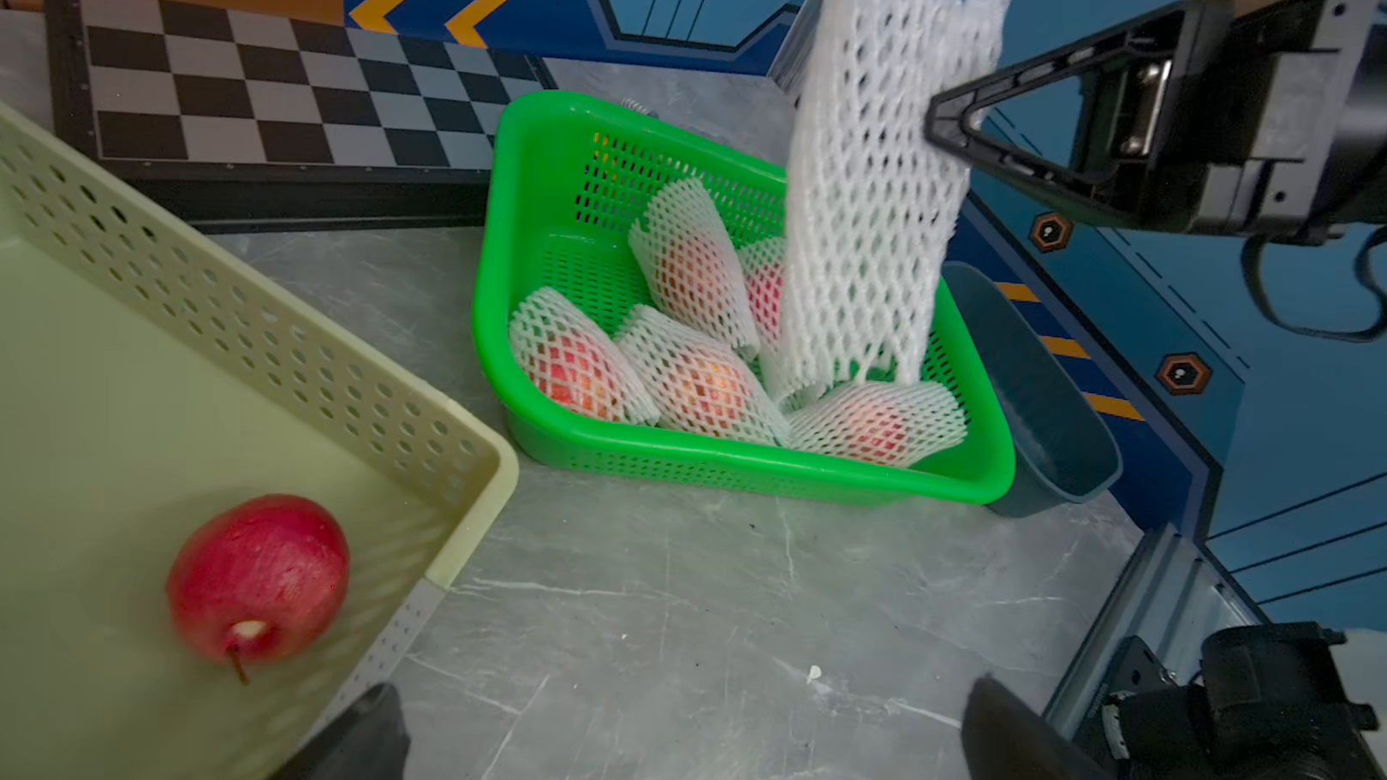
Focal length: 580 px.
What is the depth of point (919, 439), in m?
0.41
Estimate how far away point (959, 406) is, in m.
0.44
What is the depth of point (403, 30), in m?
0.53
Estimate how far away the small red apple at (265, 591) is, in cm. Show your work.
True size ≈ 5.9 cm
Edges: (221, 515), (300, 650)
Size in the image = √((300 − 221)² + (650 − 515)²) = 156 px
Depth = focal length × true size / size in the image = 580 × 5.9 / 156 = 21.9 cm
